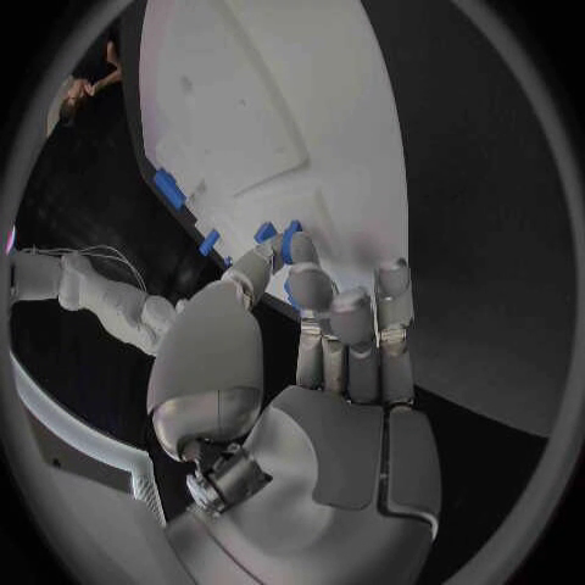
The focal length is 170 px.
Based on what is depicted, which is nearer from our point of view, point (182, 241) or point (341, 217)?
point (341, 217)

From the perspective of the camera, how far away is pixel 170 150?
0.139m

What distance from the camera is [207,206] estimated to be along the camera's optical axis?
0.715 ft

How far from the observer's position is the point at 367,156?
67 mm

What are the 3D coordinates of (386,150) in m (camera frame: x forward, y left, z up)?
(0.060, -0.042, 0.053)

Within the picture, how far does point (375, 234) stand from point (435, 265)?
0.047 m

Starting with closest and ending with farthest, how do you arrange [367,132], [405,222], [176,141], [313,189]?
[367,132]
[405,222]
[313,189]
[176,141]

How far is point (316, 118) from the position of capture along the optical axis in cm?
6.5

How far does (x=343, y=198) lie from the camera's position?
0.307 ft

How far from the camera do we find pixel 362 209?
0.092m

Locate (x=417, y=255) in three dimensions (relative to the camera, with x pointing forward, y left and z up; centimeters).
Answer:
(9.5, -8.4, 2.1)

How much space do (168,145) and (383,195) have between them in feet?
0.744

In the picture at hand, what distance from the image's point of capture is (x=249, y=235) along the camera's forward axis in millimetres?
209

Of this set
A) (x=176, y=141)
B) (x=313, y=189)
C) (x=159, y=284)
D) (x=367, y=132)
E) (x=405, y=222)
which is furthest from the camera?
(x=159, y=284)

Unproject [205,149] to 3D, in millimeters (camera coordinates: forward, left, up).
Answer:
(114, 79, 102)

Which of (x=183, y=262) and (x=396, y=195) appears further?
(x=183, y=262)

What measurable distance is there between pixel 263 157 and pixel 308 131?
3.4cm

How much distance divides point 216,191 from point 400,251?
191 millimetres

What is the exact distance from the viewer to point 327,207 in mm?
106

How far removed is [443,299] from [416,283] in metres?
0.026

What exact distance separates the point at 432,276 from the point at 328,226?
8.3cm

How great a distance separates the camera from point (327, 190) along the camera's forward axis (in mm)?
96
